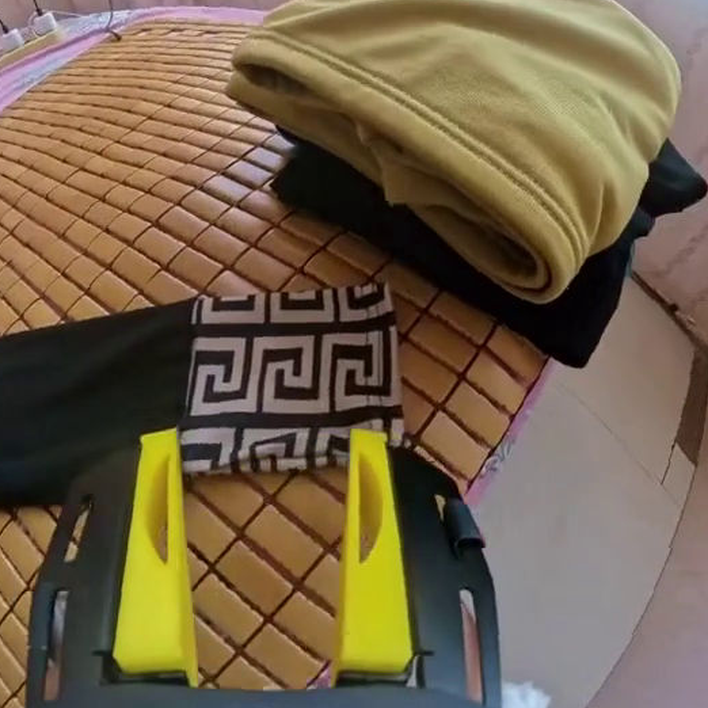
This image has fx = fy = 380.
<question>What distance separates the point at 384,384 from the camera in cm? Reply in plain English.</question>
<answer>The point at 384,384 sits 21.8 cm from the camera.</answer>
<question>Which object lies further away from the lens, the point at 318,398 or the point at 415,271? Reply in plain English.</question>
<answer>Between the point at 318,398 and the point at 415,271, the more distant from the lens is the point at 415,271.</answer>
<question>distance camera the point at 41,225
(in cm) Reply in plain English.</question>
<answer>The estimated depth of the point at 41,225 from the camera is 26.9 cm.</answer>
